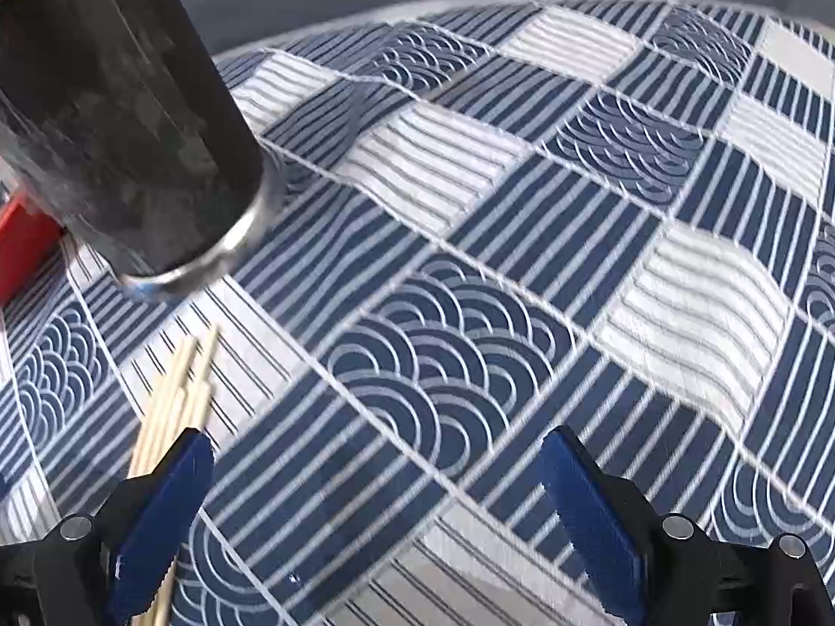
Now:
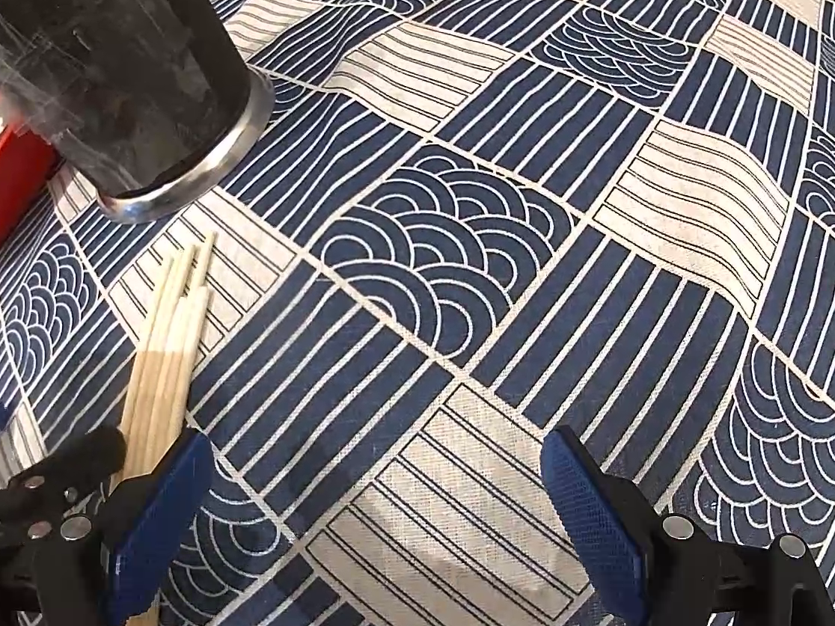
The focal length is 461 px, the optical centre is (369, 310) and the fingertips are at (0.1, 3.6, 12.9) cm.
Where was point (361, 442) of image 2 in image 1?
[361, 548]
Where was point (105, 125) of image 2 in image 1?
[116, 212]
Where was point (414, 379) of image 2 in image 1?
[412, 493]
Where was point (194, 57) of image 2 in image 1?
[206, 146]
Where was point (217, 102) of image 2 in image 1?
[229, 187]
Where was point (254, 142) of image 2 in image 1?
[266, 229]
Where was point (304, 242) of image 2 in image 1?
[312, 349]
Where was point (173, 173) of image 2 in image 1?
[184, 260]
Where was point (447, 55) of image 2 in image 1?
[459, 146]
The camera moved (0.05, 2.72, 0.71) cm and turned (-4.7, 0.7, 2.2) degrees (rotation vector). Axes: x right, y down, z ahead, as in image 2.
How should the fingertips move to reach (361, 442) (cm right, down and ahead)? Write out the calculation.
Same point in image 1: (361, 548)
Lens distortion: too large to triangulate
Estimated depth ≈ 14.0 cm
Right of the camera = (x - centre x) × depth / focal length = (361 - 369) × 14.0 / 461 = -0.2 cm
Down from the camera = (y - centre y) × depth / focal length = (442 - 310) × 14.0 / 461 = 4.0 cm
From the fingertips = (right, down, depth) - fingertips = (-0.2, 4.0, 14.0) - (0.1, 3.6, 12.9) = (-0.3, 0.4, 1.1) cm
Between the fingers? maybe
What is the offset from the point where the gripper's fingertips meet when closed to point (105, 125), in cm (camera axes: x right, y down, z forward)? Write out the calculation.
Same point in image 1: (116, 212)
Lens distortion: too large to triangulate
Estimated depth ≈ 15.8 cm
Right of the camera ≈ -11.0 cm
Down from the camera ≈ -7.8 cm
From the fingertips = (right, down, depth) - fingertips = (-11.0, -7.8, 15.8) - (0.1, 3.6, 12.9) = (-11.1, -11.4, 2.9) cm
Between the fingers? no
